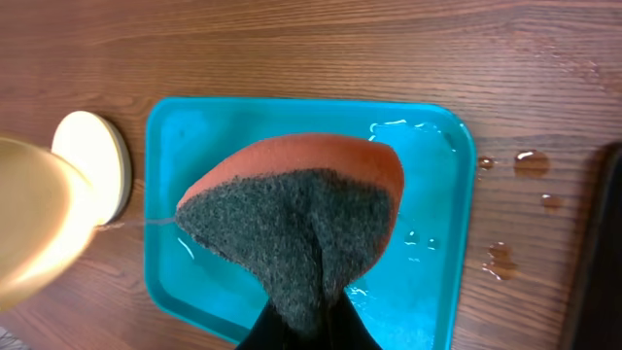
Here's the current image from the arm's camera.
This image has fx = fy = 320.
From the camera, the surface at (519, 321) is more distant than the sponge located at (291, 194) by 0.201 metres.
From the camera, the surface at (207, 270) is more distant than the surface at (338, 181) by 0.355 metres.
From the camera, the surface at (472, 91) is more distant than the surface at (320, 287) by 0.206 metres.
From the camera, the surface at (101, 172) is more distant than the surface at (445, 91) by 0.223 metres.
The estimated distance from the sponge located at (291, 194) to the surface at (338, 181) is 0.011 metres.
